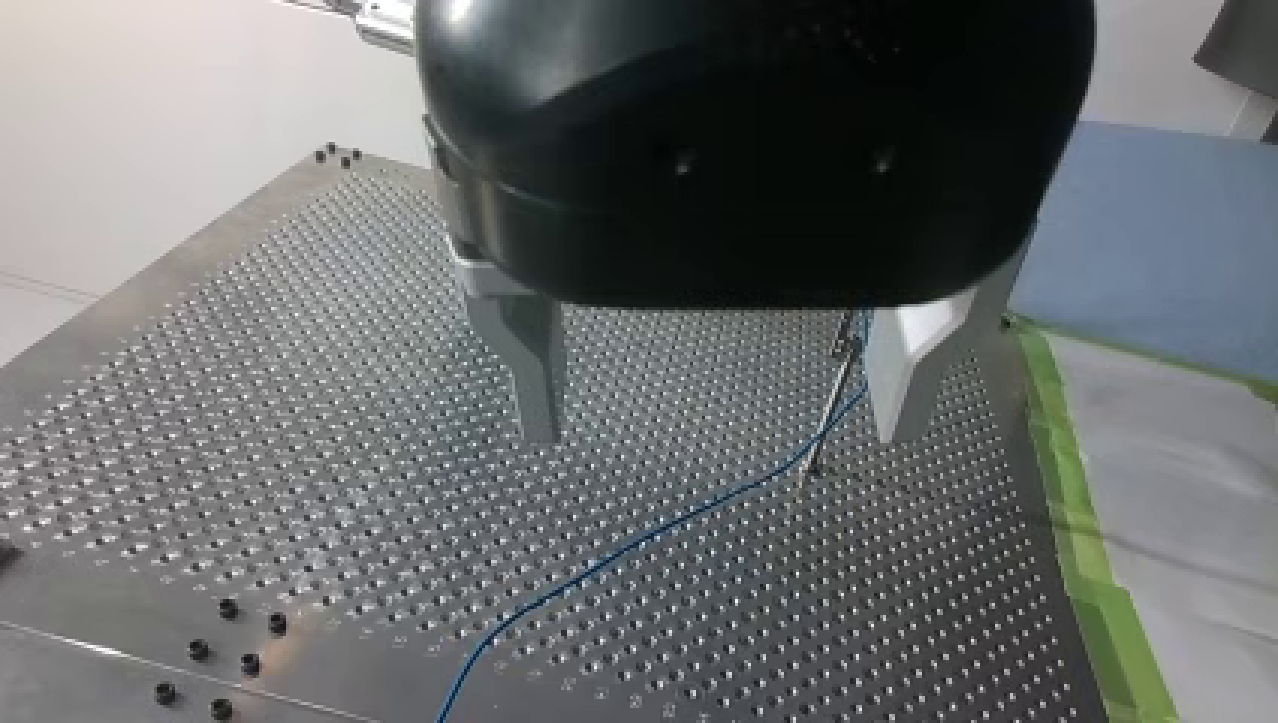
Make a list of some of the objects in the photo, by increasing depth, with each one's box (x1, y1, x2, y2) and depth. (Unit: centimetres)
green tape: [1016, 322, 1179, 723]; 60.6 cm
thin metal rod: [799, 310, 862, 485]; 67.5 cm

